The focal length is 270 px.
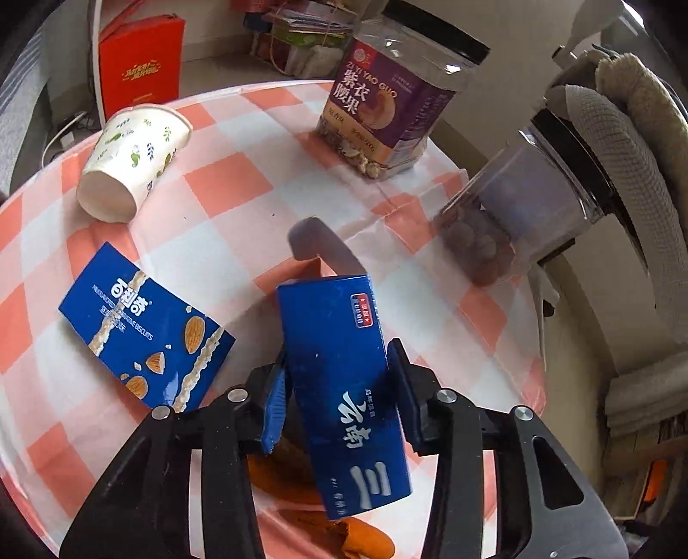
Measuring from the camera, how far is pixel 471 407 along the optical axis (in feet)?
0.23

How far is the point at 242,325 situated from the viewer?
0.490 feet

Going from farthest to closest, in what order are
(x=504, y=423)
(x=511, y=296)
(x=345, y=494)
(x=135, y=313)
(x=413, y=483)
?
1. (x=511, y=296)
2. (x=413, y=483)
3. (x=135, y=313)
4. (x=345, y=494)
5. (x=504, y=423)

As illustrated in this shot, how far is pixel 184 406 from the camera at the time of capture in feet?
0.34

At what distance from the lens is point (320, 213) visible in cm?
20.7

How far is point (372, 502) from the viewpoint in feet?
0.28

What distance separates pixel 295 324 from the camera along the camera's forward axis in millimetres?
105

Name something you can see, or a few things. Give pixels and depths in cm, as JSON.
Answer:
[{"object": "checked tabletop", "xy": [241, 215], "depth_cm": 18.1}]

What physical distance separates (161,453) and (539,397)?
31.3cm

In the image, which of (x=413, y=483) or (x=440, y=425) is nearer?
(x=440, y=425)

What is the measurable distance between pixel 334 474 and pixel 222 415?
2.23 inches

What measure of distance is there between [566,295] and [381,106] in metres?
1.22

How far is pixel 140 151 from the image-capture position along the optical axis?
119mm

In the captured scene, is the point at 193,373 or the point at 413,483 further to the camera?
the point at 413,483

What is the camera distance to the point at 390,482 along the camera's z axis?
0.296 ft

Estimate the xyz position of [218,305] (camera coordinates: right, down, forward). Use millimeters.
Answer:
(-77, 15, 149)

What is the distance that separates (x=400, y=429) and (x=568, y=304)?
1.24m

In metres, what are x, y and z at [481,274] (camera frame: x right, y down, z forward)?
(0.137, -0.007, 0.240)
